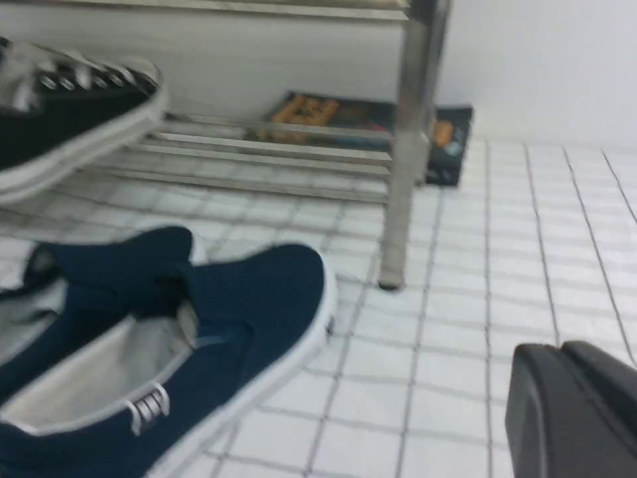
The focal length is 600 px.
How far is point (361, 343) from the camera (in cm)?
44.2
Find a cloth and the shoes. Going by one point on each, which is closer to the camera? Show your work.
Cloth: pixel (574, 265), depth ≈ 54.4 cm
Shoes: pixel (249, 299), depth ≈ 39.4 cm
Compare the depths: 39.4 < 54.4
Answer: shoes
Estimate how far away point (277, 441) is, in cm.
36.1
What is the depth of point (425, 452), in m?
0.354
